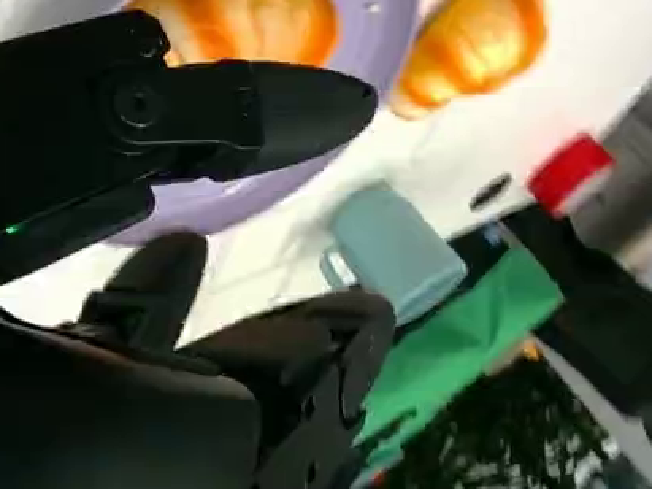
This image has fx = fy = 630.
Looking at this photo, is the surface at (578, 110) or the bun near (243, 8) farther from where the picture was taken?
the surface at (578, 110)
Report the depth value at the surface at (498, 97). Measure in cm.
52 centimeters
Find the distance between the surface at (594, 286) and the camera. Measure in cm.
147 centimeters
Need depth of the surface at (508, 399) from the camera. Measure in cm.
389 centimeters
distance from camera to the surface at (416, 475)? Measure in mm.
3937 millimeters
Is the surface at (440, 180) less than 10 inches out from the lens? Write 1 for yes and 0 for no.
0
